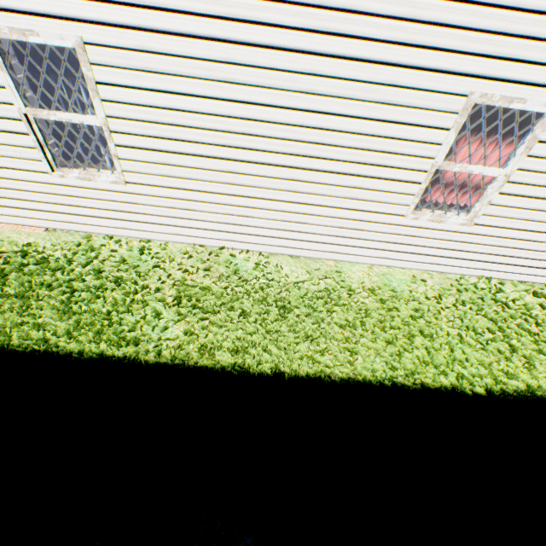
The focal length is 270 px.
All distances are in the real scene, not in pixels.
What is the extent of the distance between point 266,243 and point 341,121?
2033 mm

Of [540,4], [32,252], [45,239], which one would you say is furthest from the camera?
[45,239]

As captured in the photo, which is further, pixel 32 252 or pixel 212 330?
pixel 32 252

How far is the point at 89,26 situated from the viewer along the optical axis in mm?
2645

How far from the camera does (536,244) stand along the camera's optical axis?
4.19 metres

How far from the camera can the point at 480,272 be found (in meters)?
4.66

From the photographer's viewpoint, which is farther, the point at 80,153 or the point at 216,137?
the point at 80,153

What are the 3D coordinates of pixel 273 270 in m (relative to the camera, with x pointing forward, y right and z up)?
(4.32, 0.01, 0.03)

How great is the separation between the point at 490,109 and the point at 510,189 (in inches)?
42.1

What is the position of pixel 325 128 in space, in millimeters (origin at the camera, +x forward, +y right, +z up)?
(3180, 611, 1684)

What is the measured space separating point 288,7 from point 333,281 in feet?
10.6

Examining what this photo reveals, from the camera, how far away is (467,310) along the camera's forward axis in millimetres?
4105

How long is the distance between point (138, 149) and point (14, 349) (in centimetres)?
264

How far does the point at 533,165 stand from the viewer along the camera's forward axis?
3.35 m

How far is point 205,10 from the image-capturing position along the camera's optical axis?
252 cm

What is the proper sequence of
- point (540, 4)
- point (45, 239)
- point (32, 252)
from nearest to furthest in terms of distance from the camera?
1. point (540, 4)
2. point (32, 252)
3. point (45, 239)

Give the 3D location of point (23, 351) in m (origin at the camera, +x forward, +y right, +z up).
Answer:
(2.86, -2.62, -0.83)

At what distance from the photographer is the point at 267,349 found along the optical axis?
10.5 ft

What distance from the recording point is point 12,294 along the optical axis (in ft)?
10.8

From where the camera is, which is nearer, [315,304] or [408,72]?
[408,72]

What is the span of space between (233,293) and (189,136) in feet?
6.86

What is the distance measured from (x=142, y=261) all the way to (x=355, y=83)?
3.63 metres

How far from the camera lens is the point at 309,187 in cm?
371
